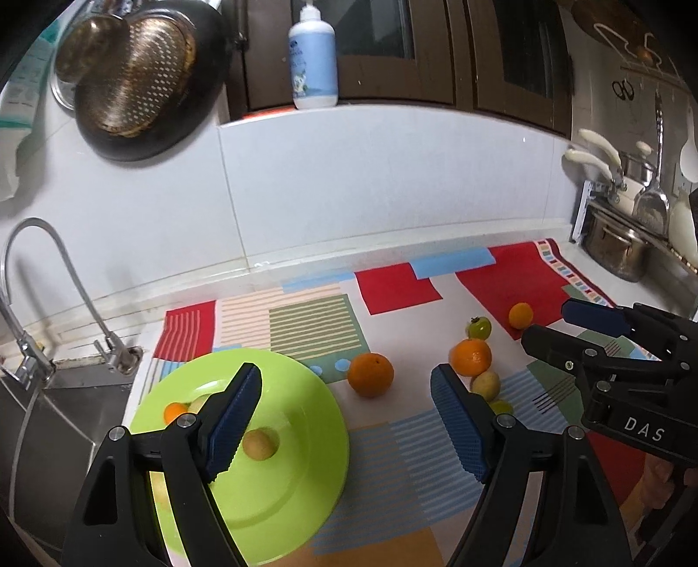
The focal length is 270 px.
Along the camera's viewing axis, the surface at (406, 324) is 0.314 meters out.
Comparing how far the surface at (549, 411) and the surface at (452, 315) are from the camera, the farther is the surface at (452, 315).
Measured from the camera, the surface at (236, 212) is 0.318 meters away.
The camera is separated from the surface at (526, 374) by 0.232 meters.
